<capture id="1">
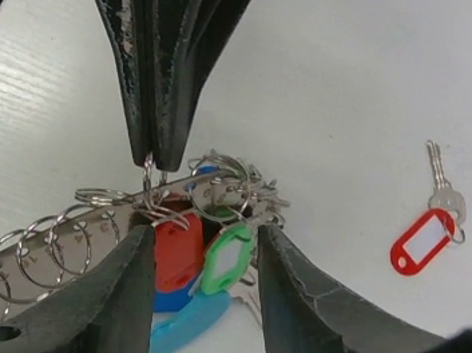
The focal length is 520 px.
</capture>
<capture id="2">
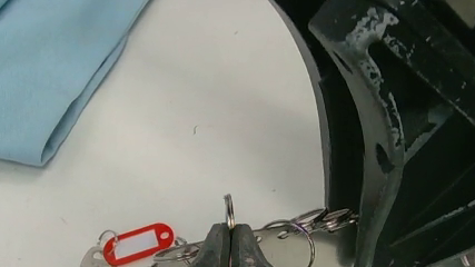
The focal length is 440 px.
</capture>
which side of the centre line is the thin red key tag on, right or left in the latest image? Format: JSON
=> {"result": "left"}
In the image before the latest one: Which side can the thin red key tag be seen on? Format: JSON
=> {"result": "right"}
